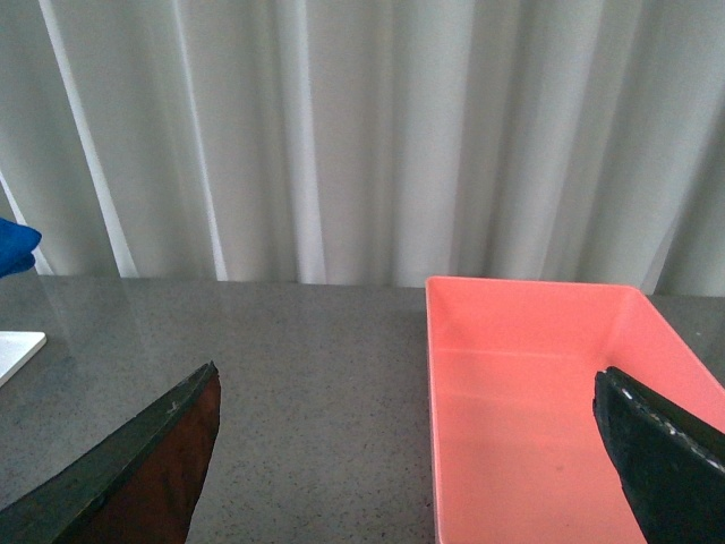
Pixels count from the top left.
In the left-right direction, the tray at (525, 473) is displaced from the claw by 14.3 cm right.
The approach-axis offset between the TCP and the tray is 19.5 cm.
Seen from the wrist camera, the tray sits off the gripper axis vertically, at 29.7 cm down.
